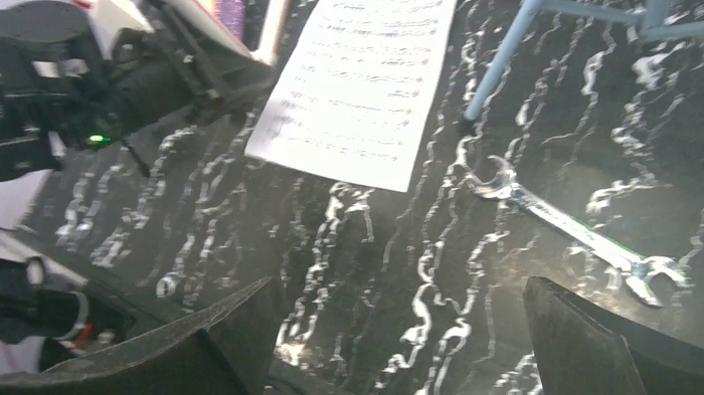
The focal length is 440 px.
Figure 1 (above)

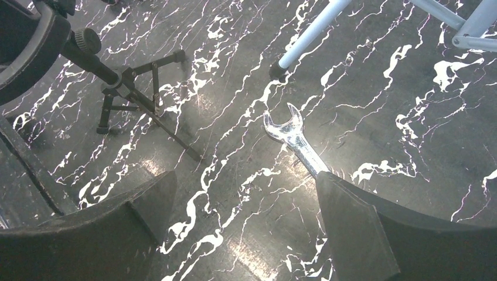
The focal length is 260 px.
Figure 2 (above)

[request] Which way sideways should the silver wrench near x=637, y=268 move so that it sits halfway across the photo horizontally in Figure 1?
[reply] Left
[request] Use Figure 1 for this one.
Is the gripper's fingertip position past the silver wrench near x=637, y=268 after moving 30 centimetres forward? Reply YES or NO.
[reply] YES
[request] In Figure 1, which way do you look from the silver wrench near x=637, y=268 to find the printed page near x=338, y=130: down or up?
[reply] Up
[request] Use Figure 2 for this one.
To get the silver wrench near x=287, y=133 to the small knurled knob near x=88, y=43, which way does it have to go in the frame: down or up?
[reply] Up
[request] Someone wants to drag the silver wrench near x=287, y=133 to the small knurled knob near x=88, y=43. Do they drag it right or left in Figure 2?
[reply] Left
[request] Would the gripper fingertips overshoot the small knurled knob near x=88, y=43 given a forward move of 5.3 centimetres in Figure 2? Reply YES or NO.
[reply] NO
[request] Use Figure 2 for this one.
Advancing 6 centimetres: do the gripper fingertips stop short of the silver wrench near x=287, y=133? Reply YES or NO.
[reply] YES
